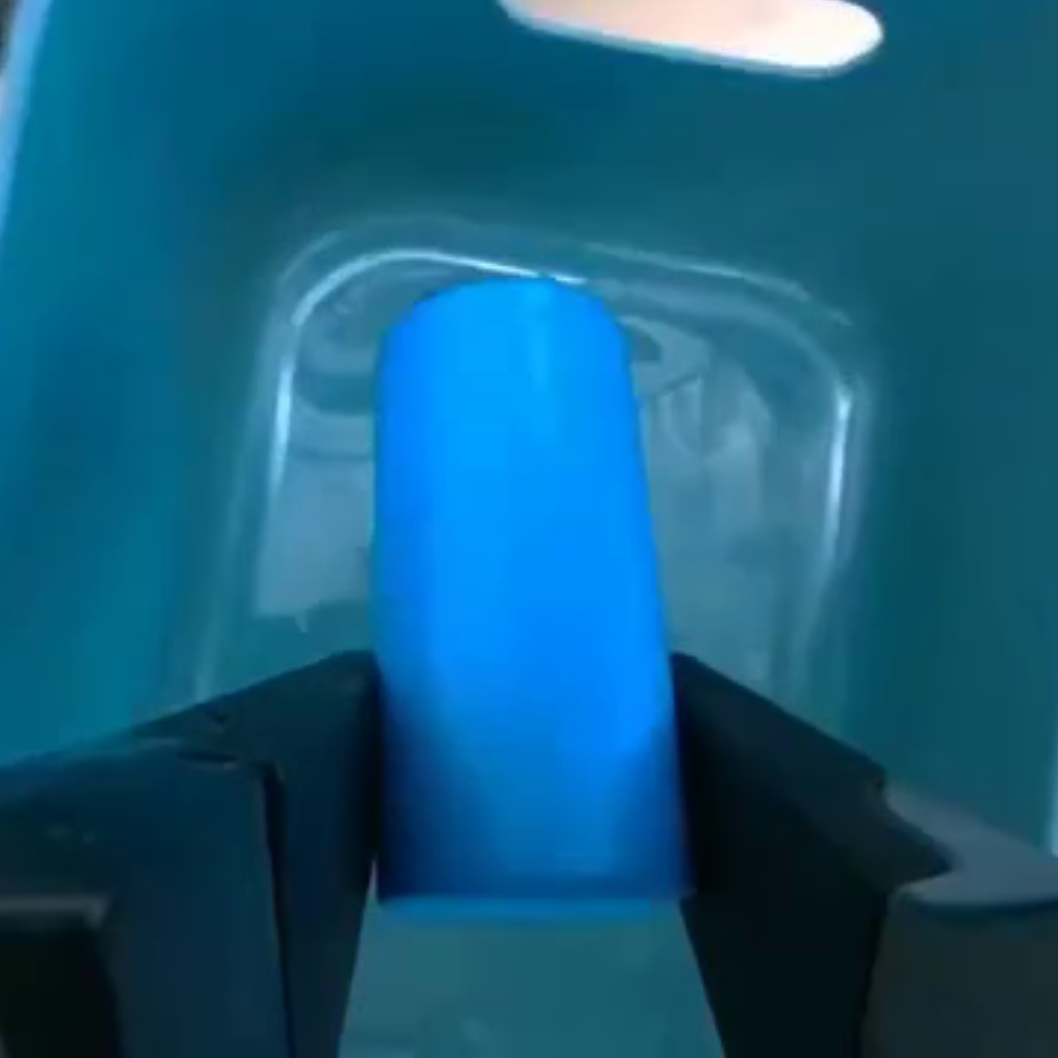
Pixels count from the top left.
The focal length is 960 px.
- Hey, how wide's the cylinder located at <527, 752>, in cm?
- 3cm
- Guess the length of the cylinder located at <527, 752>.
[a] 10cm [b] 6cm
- [b]
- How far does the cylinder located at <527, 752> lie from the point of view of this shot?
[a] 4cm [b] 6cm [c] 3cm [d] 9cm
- [d]
